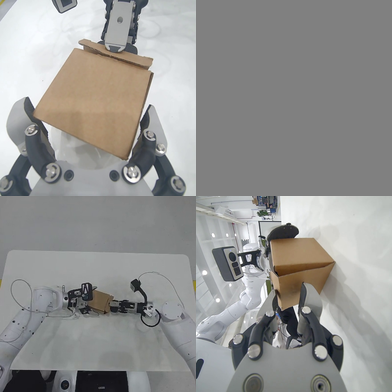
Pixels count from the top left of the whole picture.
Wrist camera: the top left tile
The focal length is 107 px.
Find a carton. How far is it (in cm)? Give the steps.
Pixel: (95, 101)
Edge pixels: (59, 71), (142, 111)
Apparent size = √((142 - 59)² + (111 - 71)²) = 92 px
True size ≈ 8.8 cm
Depth = focal length × true size / apparent size = 107 × 8.8 / 92 = 10.2 cm
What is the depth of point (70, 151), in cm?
14.9
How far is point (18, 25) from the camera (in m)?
0.27
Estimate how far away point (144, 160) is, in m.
0.07
